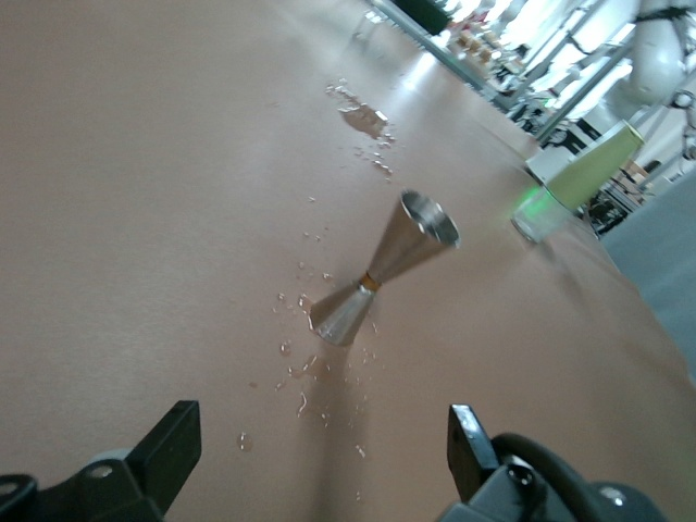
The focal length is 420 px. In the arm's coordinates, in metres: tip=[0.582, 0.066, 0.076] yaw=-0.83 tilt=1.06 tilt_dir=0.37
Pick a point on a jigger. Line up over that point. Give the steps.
Jigger: pixel (381, 270)
Going straight down, the gripper lands at: (246, 493)
Gap right in the image: about 0.041 m
Gap up in the image: about 0.123 m
Image right, in the arm's axes = (cos(yaw), sin(yaw)) = (cos(-0.83), sin(-0.83)) = (0.675, -0.738)
Image up, in the arm's axes = (-sin(yaw), cos(yaw)) = (0.738, 0.675)
Move = gap right * image right + gap up * image up = 0.041 * (0.675, -0.738) + 0.123 * (0.738, 0.675) = (0.118, 0.053) m
Target = tip + move = (0.582, 0.066) + (0.118, 0.053) = (0.700, 0.119) m
Length of the move = sqrt(0.118^2 + 0.053^2) = 0.129 m
Lined up already (within 0.02 m)? 0.129 >= 0.02, so no
